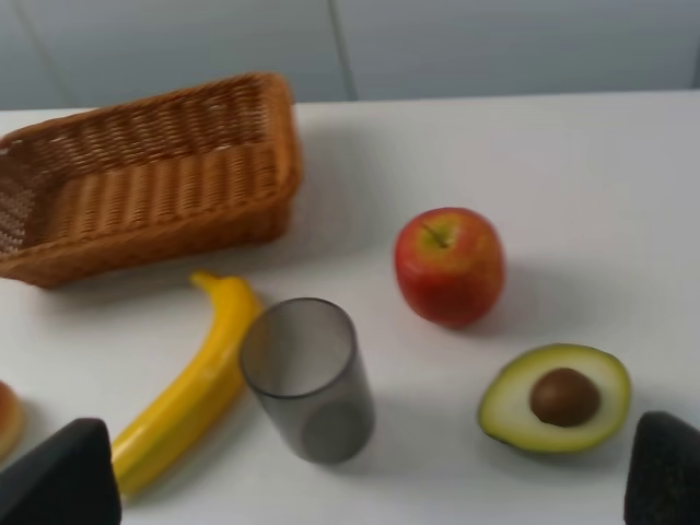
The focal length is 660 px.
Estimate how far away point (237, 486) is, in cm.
44.0
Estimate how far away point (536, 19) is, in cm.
71.6
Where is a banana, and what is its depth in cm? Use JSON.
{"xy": [198, 384], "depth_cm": 45.4}
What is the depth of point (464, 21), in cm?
73.6
